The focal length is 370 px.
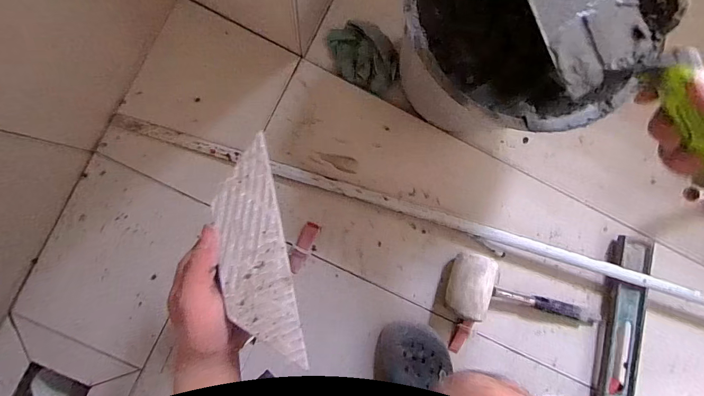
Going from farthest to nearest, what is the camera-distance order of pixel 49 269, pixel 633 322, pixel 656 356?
pixel 656 356 → pixel 633 322 → pixel 49 269

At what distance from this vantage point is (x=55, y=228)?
1.892 feet

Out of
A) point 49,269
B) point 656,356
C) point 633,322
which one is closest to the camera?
point 49,269

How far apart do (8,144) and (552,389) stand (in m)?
0.932

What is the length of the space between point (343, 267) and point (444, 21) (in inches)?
18.35

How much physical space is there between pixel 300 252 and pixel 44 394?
0.472 meters

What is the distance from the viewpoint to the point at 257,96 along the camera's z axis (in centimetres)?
62.7

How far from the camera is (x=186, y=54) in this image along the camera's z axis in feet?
1.995

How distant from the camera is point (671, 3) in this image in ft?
1.431

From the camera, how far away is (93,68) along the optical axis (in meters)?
0.557

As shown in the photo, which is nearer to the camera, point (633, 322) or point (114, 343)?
point (114, 343)

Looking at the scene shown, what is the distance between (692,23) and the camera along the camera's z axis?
805mm

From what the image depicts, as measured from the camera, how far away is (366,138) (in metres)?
0.641

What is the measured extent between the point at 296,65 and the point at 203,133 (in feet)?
0.633

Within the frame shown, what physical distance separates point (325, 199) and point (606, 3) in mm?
436

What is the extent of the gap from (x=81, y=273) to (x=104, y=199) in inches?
4.69

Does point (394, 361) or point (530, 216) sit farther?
point (530, 216)

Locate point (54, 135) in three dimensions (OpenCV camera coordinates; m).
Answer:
(-0.442, -0.093, 0.548)

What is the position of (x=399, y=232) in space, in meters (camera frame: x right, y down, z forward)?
(0.082, 0.059, 0.638)

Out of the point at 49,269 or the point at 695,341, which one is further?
the point at 695,341

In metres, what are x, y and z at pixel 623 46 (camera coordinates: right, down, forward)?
(0.256, -0.143, 0.348)

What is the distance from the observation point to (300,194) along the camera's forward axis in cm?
61.1

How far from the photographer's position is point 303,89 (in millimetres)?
626
